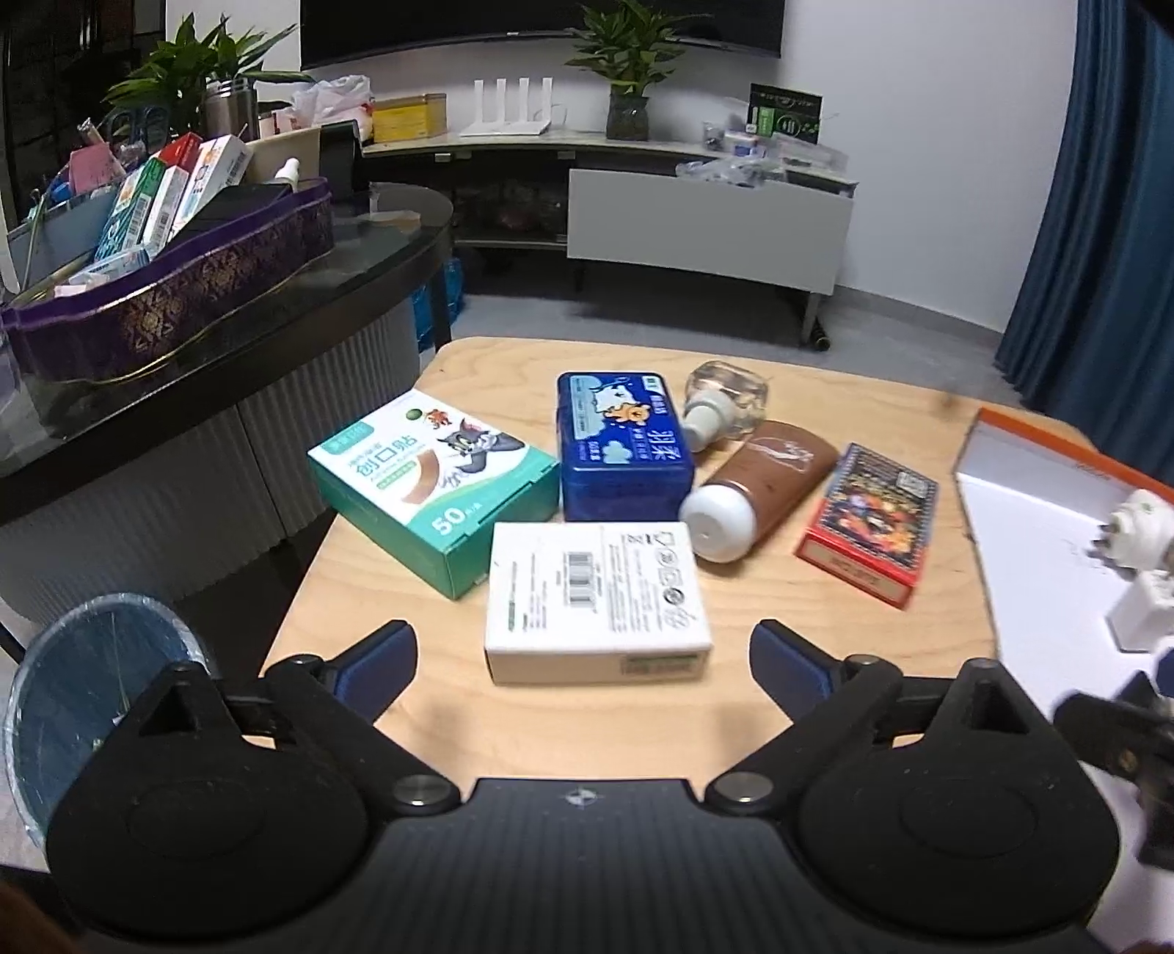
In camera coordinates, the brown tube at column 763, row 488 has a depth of 227 millimeters.
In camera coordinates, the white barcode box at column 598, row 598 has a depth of 185 millimeters.
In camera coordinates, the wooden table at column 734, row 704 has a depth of 183 millimeters.
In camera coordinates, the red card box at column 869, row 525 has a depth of 227 millimeters.
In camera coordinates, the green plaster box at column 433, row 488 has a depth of 215 millimeters.
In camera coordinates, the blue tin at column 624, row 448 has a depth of 236 millimeters.
